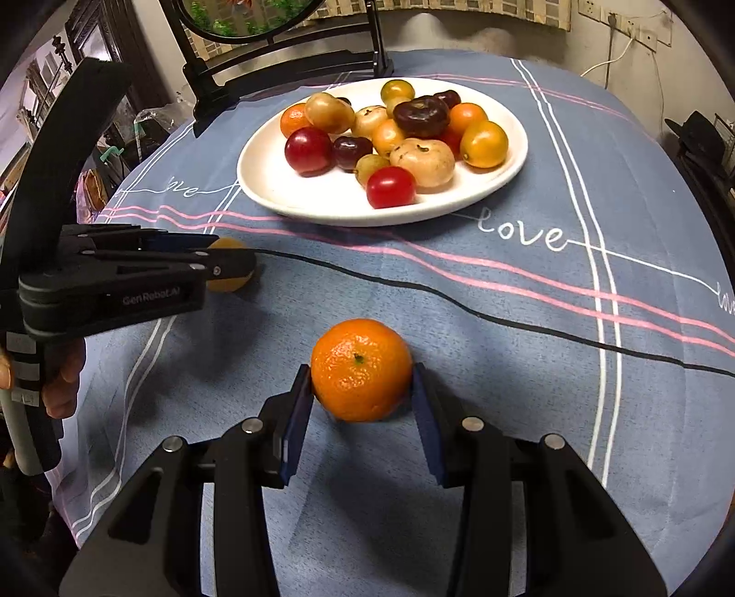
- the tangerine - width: 4.1 cm
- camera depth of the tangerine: 10.4 cm
